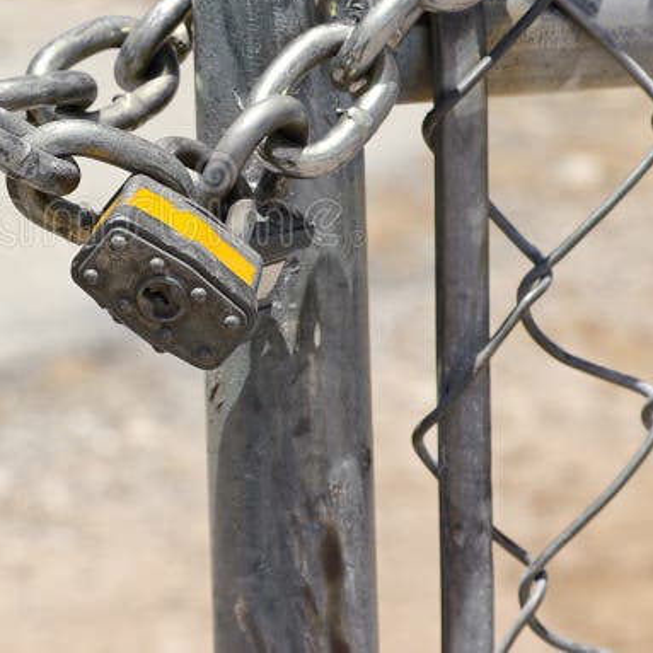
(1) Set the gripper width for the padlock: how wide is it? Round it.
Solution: 5 centimeters
